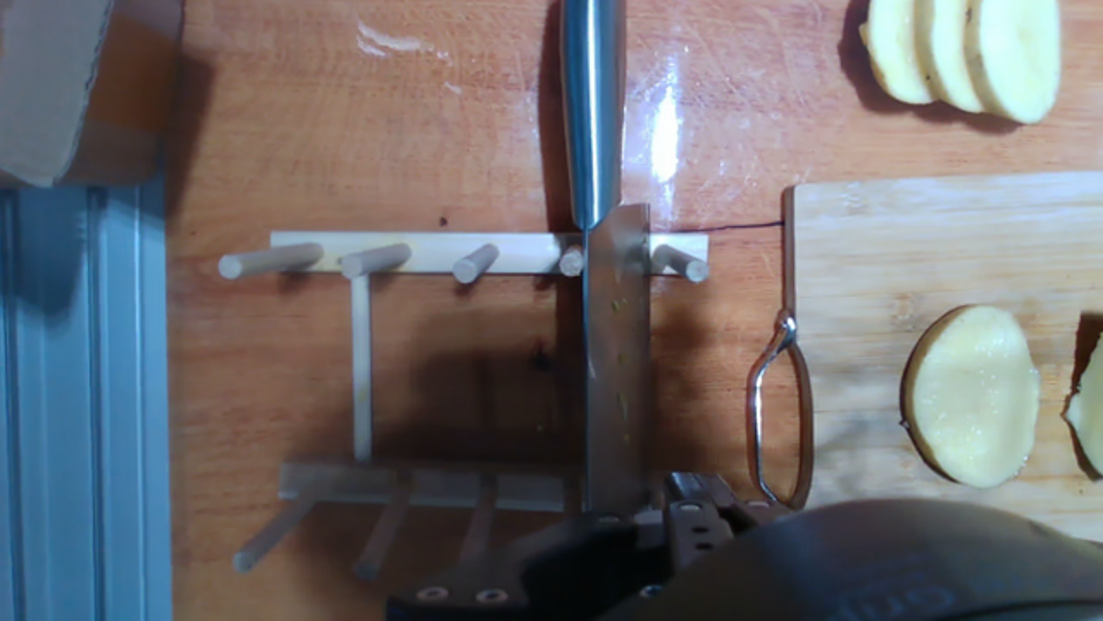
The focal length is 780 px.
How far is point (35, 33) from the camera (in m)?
0.257
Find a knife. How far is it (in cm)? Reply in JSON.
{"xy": [616, 361], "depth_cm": 32.8}
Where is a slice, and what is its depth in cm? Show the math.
Position in the image: (971, 395)
Opposite edges: (969, 306), (969, 485)
Size in the image = 485 − 306 = 179 px
Physical size ≈ 8.7 cm
Depth = focal length × physical size ÷ size in the image = 780 × 8.7 ÷ 179 = 37.9 cm
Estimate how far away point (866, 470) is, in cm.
38.7
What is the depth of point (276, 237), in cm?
37.9
